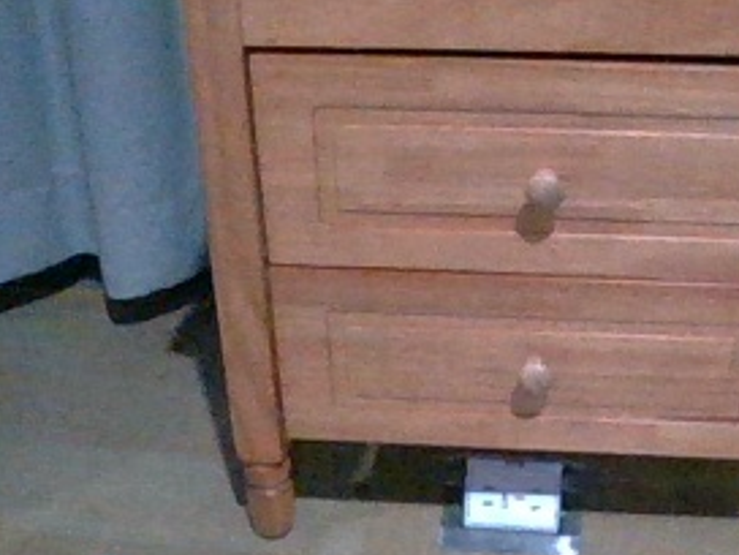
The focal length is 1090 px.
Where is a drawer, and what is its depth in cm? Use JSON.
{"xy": [400, 161], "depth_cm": 66.2}
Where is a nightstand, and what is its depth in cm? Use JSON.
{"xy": [558, 126], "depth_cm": 64.4}
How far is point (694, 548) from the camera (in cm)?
87.2
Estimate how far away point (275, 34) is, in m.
0.619
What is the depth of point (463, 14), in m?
0.606
